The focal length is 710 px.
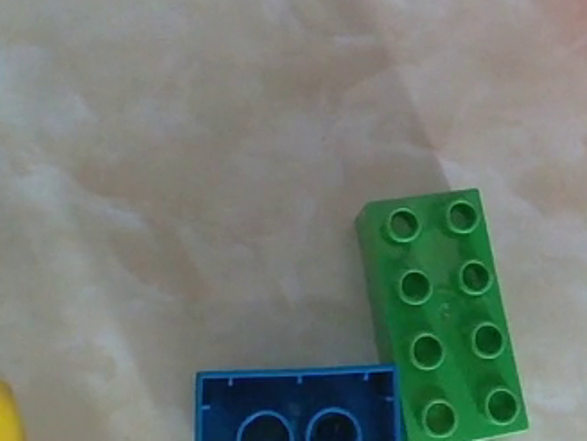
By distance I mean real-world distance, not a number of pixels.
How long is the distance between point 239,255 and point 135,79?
60 millimetres

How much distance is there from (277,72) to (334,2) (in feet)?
0.100

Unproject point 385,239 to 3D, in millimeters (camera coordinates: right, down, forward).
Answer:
(24, 5, 182)

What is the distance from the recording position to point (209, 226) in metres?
0.200

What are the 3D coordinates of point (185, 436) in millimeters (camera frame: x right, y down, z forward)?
(-27, 55, 188)

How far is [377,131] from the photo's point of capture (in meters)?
0.210

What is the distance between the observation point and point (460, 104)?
21.3cm

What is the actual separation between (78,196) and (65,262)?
18 millimetres

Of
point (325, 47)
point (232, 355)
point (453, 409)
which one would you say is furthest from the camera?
point (325, 47)

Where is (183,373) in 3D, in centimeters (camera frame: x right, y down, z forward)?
(-2.8, 4.0, 19.2)

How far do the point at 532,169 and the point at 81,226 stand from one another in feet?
0.432

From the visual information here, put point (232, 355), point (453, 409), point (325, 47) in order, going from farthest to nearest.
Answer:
point (325, 47) → point (232, 355) → point (453, 409)

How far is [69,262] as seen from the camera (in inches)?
7.70

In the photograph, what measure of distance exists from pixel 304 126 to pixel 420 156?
0.118 feet

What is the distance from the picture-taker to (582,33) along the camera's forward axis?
8.74 inches

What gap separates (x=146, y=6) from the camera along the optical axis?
0.697 feet

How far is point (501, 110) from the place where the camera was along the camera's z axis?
21.4cm

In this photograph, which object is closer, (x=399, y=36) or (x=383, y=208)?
(x=383, y=208)

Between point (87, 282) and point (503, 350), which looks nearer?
point (503, 350)

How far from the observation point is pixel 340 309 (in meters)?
0.198

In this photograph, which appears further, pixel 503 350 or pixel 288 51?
pixel 288 51

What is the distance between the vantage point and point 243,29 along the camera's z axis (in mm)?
213

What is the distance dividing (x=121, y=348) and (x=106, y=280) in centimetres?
1.8
